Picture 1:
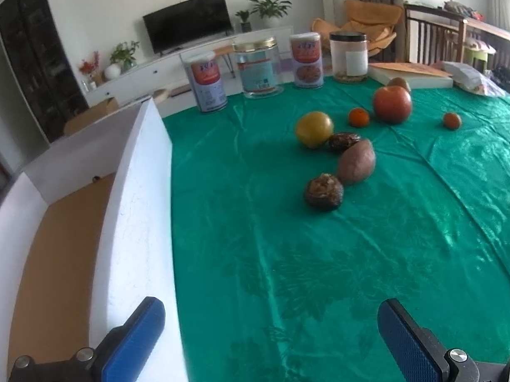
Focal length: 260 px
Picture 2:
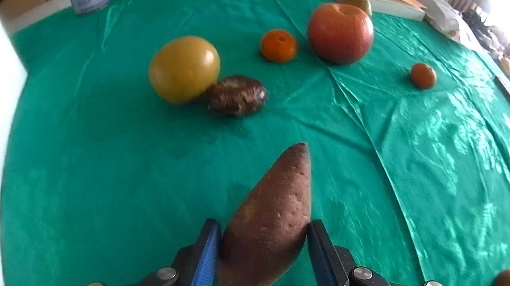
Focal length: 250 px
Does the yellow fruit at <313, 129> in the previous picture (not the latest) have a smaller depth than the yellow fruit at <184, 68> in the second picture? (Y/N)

N

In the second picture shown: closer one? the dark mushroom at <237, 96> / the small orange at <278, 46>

the dark mushroom

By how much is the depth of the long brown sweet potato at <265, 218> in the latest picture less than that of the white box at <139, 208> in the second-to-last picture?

9.7 centimeters

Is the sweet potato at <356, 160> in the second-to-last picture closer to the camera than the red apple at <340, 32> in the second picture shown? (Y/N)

N

